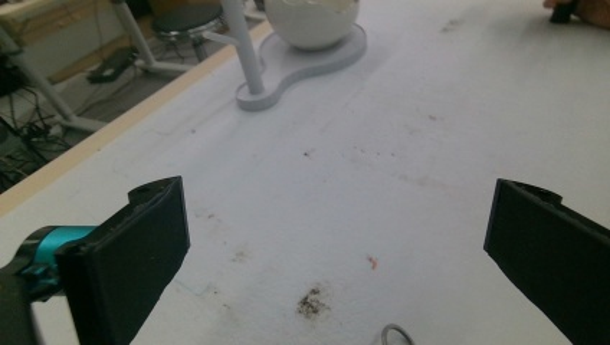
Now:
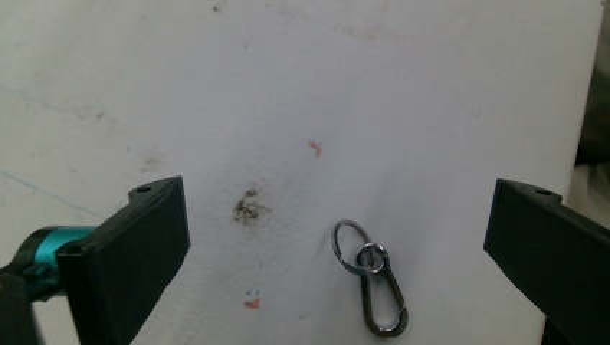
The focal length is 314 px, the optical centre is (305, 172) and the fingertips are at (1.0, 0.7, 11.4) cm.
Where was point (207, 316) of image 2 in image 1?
out of view
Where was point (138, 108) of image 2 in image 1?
[239, 214]
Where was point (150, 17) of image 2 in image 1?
[259, 156]
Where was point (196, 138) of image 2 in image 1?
[277, 242]
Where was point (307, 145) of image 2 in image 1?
[365, 259]
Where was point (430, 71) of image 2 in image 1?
[469, 212]
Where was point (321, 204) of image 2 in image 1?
[373, 309]
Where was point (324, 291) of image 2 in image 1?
out of view
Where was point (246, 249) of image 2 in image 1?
[304, 339]
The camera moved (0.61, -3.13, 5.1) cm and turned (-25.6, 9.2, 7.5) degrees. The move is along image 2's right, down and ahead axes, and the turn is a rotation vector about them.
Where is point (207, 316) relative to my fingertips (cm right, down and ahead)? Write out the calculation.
Same point in image 1: out of view, so can't triangulate
Depth by eye: about 17.0 cm
Right of the camera = (x - centre x) * depth / focal length = (207 - 305) * 17.0 / 314 = -5.3 cm
Down from the camera = (y - centre y) * depth / focal length = (316 - 172) * 17.0 / 314 = 7.8 cm
From the fingertips = (right, down, depth) - fingertips = (-5.3, 7.8, 17.0) - (1.0, 0.7, 11.4) = (-6.3, 7.1, 5.6) cm
Between the fingers? no
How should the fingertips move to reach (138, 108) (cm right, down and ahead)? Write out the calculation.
Same point in image 1: (239, 214)
Lens distortion: small
Corrected for the turn = (239, 214) rotated by (25.6, -9.2, -7.5) degrees = (177, 82)
Parallax in x = 177 - 138 = 39 px
Pixels from centre = 177 - 305 = -128 px
Depth = (focal length * move right - pixels from centre * move ahead) / parallax = (314 * 0.61 - (-128) * 5.1) / 39 = (191.54 - (-652.8)) / 39 = 844.34 / 39 = 21.6 cm
Right of the camera = (x - centre x) * depth / focal length = (138 - 305) * 21.6 / 314 = -11.5 cm
Down from the camera = (y - centre y) * depth / focal length = (108 - 172) * 21.6 / 314 = -4.4 cm
From the fingertips = (right, down, depth) - fingertips = (-11.5, -4.4, 21.6) - (1.0, 0.7, 11.4) = (-12.5, -5.1, 10.2) cm
Between the fingers? no
